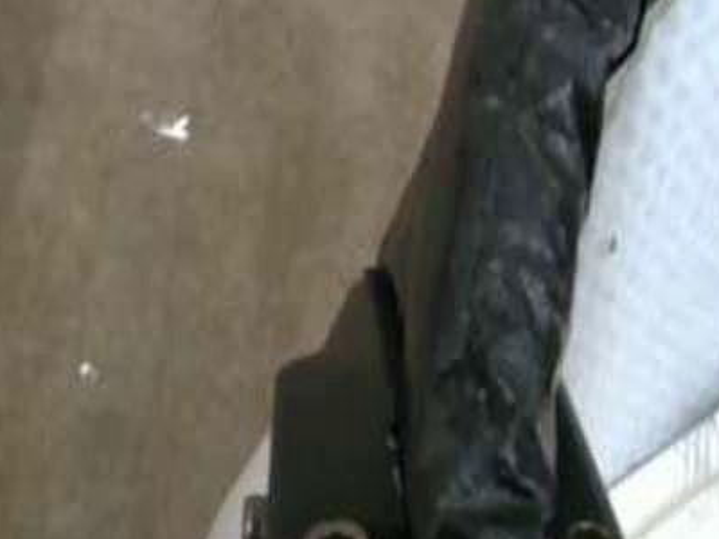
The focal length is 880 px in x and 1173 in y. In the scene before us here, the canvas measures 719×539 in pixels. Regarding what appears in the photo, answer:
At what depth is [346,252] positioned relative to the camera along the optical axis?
0.608m

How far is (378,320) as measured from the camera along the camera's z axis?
0.124 meters

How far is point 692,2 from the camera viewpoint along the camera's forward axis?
13.7 cm

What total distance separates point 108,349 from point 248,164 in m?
0.144

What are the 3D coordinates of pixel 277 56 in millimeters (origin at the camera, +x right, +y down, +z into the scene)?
(-63, -119, 666)

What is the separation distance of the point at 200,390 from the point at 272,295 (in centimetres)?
7.1

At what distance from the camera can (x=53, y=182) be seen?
0.591m

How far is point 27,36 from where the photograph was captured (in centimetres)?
63.8

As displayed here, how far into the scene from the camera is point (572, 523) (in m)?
0.102

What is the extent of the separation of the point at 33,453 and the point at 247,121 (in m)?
0.234

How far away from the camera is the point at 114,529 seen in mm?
501

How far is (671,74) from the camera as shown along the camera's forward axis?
141mm

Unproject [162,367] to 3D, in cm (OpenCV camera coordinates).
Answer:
(-12.5, 4.7, 54.7)

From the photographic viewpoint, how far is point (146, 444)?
20.67 inches

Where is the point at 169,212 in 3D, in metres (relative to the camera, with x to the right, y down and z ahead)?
(-0.130, -0.028, 0.596)
